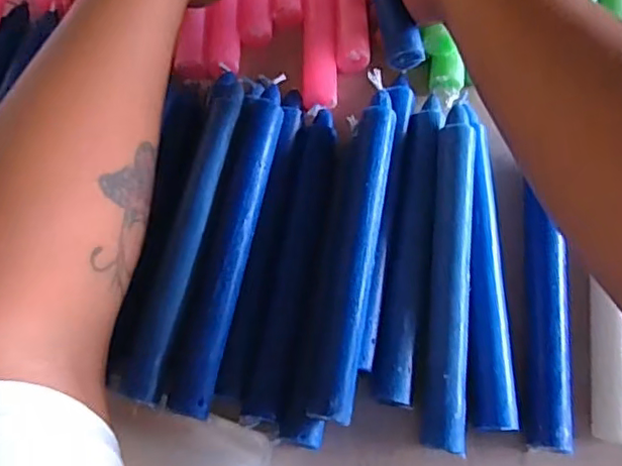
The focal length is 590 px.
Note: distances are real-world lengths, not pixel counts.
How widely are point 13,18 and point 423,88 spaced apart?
0.30 metres

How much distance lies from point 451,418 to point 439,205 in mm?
124

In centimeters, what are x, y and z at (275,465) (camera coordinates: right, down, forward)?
(-2.0, 12.9, 32.4)

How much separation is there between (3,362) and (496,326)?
0.26 meters

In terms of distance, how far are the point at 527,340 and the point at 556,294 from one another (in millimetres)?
32

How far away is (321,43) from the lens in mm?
413

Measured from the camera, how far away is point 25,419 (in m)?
0.18

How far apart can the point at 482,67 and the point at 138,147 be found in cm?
17.1

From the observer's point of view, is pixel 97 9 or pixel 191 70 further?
pixel 191 70

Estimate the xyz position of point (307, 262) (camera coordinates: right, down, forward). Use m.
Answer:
(-0.002, 0.018, 0.356)

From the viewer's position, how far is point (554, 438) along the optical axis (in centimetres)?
32.2

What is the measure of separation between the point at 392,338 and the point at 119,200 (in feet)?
0.57

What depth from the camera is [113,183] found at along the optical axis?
0.798 feet

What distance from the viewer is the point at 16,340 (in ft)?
0.64

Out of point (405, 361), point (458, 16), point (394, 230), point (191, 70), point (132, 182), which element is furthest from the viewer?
point (191, 70)

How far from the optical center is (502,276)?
0.36m

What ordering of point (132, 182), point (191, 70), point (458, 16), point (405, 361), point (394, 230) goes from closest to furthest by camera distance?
point (132, 182) < point (458, 16) < point (405, 361) < point (394, 230) < point (191, 70)

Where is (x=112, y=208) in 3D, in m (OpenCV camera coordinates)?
(-0.083, -0.010, 0.240)

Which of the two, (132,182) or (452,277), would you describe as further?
(452,277)

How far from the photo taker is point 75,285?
8.62 inches

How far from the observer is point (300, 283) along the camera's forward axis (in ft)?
1.15

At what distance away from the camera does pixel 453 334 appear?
337 millimetres
